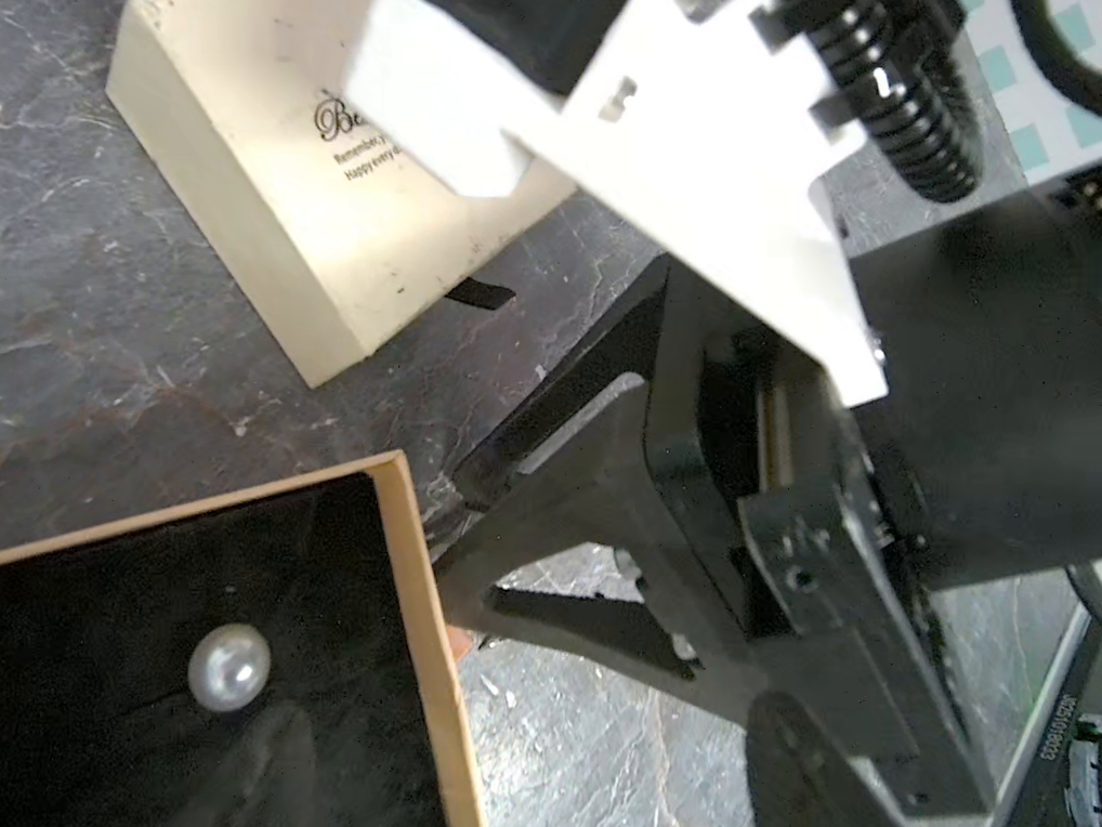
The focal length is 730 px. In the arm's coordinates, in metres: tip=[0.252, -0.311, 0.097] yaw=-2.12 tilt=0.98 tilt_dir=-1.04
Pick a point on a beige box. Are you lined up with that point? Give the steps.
Beige box: at (339, 233)
Spot straight below the gripper: (339, 702)
Offset right in the image ≈ -0.015 m
Offset up in the image ≈ 0.086 m
Image right, in the arm's axes = (cos(yaw), sin(yaw)) = (cos(-2.12), sin(-2.12)) = (-0.522, -0.853)
Image up, in the arm's axes = (-sin(yaw), cos(yaw)) = (0.853, -0.522)
Move = offset right × image right + offset up × image up = -0.015 × (-0.522, -0.853) + 0.086 × (0.853, -0.522) = (0.081, -0.032) m
Goal = tip + move = (0.252, -0.311) + (0.081, -0.032) = (0.333, -0.343) m
Distance to move = √(0.081² + (-0.032)²) = 0.087 m
Lined up (within 0.02 m)? 0.087 ≥ 0.02, so no
